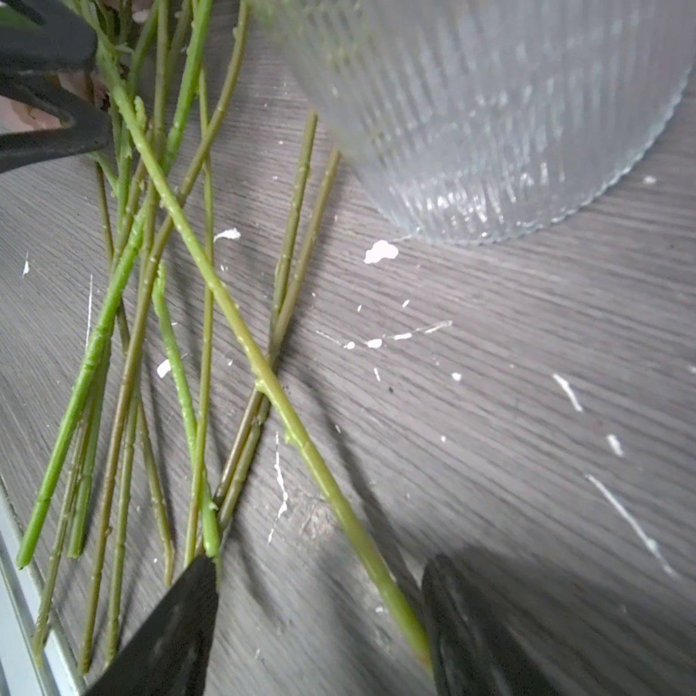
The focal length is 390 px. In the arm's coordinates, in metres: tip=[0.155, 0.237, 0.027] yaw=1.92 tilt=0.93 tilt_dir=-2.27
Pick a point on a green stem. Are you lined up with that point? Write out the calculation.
Green stem: at (356, 532)
Going straight down, the gripper lands at: (356, 563)
Offset right in the picture ≈ 0.004 m
Offset up in the picture ≈ 0.008 m
Picture right, in the arm's axes = (cos(yaw), sin(yaw)) = (cos(1.92), sin(1.92)) = (-0.342, 0.940)
Picture up, in the arm's axes = (-sin(yaw), cos(yaw)) = (-0.940, -0.342)
Move = offset right * picture right + offset up * picture up = 0.004 * (-0.342, 0.940) + 0.008 * (-0.940, -0.342) = (-0.009, 0.001) m
New position = tip + move = (0.155, 0.237) + (-0.009, 0.001) = (0.146, 0.238) m
Distance to move = sqrt((-0.009)^2 + 0.001^2) = 0.009 m
Lined up (within 0.02 m)? 0.009 < 0.02, so yes
